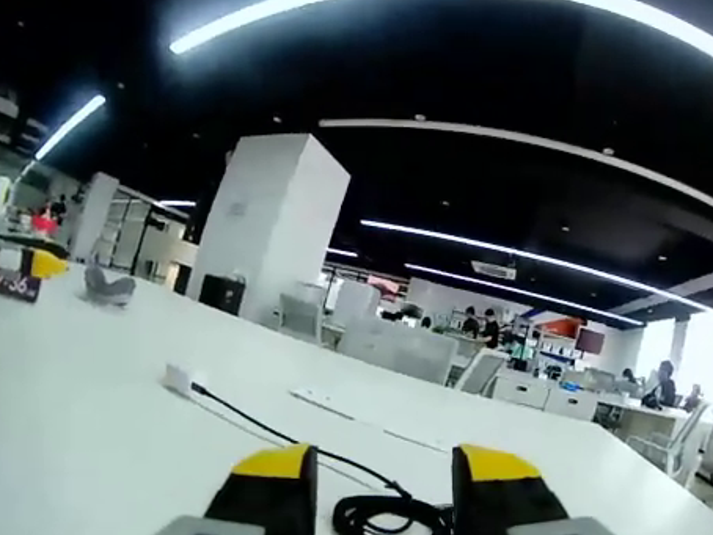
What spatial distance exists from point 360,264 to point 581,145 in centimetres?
373.1

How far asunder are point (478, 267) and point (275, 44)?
4.077 metres

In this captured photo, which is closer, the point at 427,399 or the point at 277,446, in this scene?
the point at 277,446

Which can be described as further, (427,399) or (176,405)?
(427,399)

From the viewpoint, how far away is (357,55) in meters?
2.368

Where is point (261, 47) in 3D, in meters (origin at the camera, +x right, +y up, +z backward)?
(-0.887, 2.006, -2.426)

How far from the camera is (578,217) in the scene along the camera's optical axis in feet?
10.996

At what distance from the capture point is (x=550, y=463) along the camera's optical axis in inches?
15.90

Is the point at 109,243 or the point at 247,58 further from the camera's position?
the point at 109,243

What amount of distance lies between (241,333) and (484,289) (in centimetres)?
464.4

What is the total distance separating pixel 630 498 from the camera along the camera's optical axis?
0.255 m

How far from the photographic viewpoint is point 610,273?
4.074m

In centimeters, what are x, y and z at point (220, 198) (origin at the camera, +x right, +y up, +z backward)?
(-160.2, 84.1, -363.0)

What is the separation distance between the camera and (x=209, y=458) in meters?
0.241

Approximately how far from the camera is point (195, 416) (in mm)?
318

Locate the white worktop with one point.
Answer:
[52,444]

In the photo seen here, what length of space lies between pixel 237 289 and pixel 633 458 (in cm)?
311.9

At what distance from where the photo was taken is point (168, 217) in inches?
246.07
